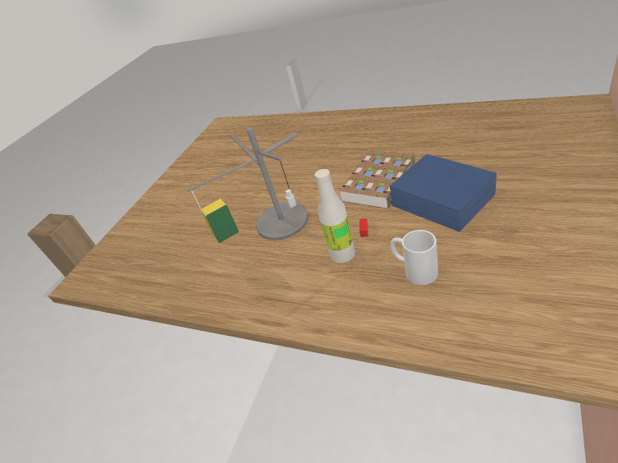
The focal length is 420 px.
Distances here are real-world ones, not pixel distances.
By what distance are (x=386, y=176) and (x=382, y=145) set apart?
0.223m

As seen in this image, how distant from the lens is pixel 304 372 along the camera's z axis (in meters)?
1.682

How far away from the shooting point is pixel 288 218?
1.125 meters

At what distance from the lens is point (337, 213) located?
35.01 inches

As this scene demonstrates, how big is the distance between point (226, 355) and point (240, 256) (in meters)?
0.904

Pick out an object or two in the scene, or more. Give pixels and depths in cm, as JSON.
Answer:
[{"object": "bottle", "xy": [334, 220], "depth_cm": 89.5}, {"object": "mug", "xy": [418, 262], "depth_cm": 83.6}, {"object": "box", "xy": [443, 191], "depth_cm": 98.1}, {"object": "book", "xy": [376, 178], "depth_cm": 113.0}]

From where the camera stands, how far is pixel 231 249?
1.108 metres

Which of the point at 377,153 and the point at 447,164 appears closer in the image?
the point at 447,164

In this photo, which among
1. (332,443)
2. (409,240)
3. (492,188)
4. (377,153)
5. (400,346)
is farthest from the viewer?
(332,443)

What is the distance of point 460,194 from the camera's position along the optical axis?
96.1 centimetres

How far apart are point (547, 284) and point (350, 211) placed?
1.568 ft

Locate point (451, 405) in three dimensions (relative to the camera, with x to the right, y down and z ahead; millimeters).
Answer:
(486, 594, 1459)

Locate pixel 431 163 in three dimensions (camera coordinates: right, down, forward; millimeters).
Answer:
(308, -171, 1072)

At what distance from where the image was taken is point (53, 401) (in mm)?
1858

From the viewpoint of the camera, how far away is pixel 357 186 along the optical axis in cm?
112.2

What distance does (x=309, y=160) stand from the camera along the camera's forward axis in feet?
4.413

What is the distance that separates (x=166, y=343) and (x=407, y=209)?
1.399m

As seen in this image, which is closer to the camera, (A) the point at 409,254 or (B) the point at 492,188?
(A) the point at 409,254
